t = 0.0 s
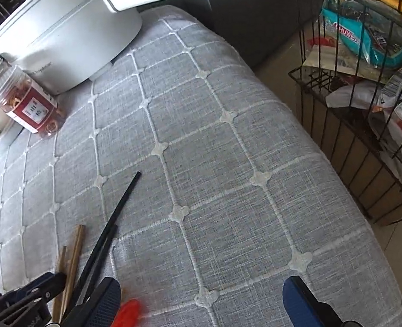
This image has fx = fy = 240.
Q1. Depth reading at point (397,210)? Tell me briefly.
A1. 10.6in, roughly.

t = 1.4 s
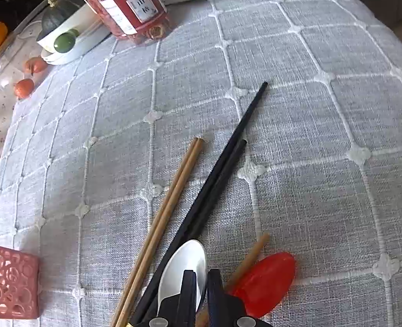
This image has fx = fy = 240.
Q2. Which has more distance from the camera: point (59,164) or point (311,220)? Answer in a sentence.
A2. It's point (59,164).

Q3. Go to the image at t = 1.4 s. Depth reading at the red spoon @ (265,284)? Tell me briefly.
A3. Depth: 4.1in.

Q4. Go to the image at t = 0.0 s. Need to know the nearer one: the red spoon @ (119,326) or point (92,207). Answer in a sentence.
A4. That would be the red spoon @ (119,326).

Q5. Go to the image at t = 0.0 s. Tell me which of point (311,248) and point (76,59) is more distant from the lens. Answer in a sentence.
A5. It would be point (76,59).

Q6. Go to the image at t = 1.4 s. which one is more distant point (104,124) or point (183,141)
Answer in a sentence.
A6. That would be point (104,124).

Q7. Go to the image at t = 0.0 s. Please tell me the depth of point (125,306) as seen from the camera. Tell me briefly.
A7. About 6.1in from the camera.

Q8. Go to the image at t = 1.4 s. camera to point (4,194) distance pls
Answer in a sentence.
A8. It's about 10.4in away.

